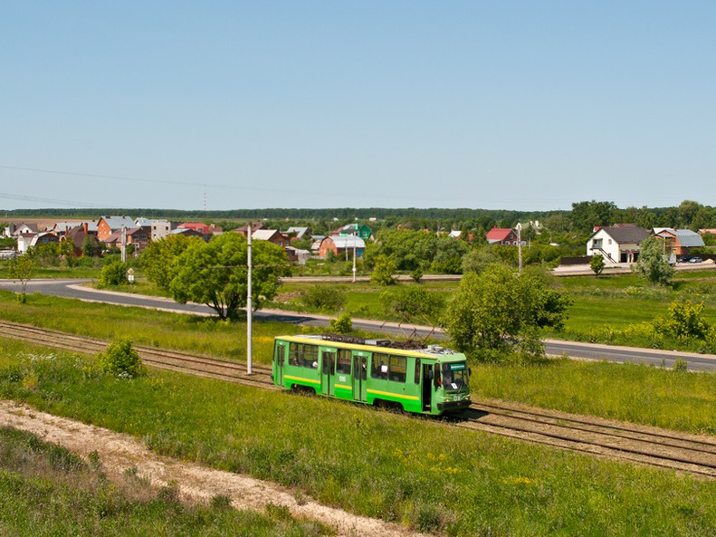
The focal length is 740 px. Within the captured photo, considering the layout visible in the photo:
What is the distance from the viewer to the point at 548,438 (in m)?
25.8

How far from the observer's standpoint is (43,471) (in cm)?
2022

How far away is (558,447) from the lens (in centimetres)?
2445

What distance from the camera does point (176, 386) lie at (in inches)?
1293

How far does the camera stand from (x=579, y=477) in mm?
20260

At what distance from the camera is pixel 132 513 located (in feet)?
55.4

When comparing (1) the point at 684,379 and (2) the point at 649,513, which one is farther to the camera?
(1) the point at 684,379

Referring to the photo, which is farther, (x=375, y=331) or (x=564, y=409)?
(x=375, y=331)

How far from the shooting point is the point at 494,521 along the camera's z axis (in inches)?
661

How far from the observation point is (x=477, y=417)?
29.3 meters

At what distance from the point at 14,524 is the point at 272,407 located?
14115mm

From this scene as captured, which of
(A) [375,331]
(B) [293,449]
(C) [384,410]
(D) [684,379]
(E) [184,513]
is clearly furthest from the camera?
(A) [375,331]

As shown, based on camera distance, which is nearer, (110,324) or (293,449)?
(293,449)

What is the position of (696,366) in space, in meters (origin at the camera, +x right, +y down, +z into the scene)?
(19.41, 5.61, 41.68)

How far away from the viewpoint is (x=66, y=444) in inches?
985

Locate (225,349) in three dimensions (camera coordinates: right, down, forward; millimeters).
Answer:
(-8189, 5007, 45987)

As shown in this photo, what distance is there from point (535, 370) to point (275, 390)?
1316cm

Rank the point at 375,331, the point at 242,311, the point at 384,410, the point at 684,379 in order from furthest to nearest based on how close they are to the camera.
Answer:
1. the point at 242,311
2. the point at 375,331
3. the point at 684,379
4. the point at 384,410

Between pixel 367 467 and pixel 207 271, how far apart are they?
130 ft

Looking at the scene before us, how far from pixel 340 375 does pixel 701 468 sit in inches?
562

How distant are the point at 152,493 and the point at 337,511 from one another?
466 centimetres

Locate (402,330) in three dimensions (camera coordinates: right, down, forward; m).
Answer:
(3.44, 4.83, 56.83)

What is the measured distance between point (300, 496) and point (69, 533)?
615 centimetres
